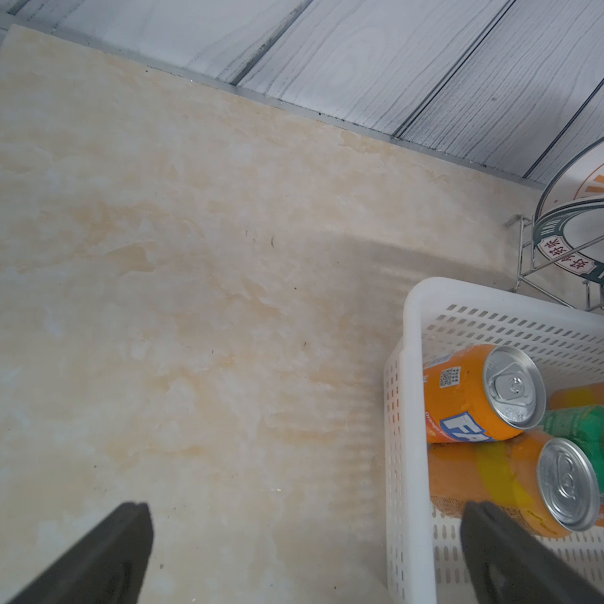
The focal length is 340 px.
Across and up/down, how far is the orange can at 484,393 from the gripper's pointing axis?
The sideways and vertical offset from the gripper's axis to the orange can at 484,393 is 12.4 cm right and 5.4 cm down.
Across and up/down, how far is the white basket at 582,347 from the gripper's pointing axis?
Move the gripper 27.7 cm right and 8.5 cm down.
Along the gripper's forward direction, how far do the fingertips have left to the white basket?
Still 21.4 cm.
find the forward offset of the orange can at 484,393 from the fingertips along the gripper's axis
Estimated 11.3 cm.
